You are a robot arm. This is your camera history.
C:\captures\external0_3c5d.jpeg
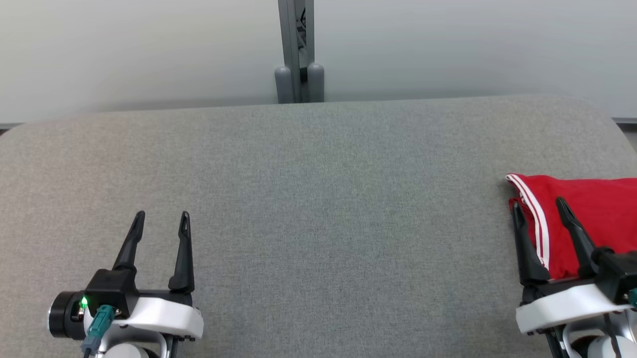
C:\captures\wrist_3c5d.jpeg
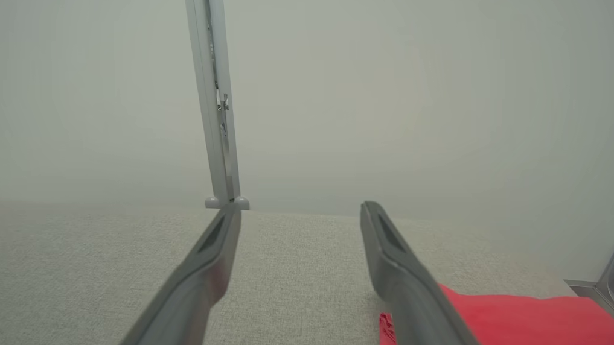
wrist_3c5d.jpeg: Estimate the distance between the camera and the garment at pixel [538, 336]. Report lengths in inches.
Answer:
8.2 in
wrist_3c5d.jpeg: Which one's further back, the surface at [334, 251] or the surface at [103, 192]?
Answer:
The surface at [103, 192]
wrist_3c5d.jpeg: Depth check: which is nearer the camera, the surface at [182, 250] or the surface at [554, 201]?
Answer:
The surface at [182, 250]
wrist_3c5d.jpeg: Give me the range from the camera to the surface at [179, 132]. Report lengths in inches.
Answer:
27.9 in
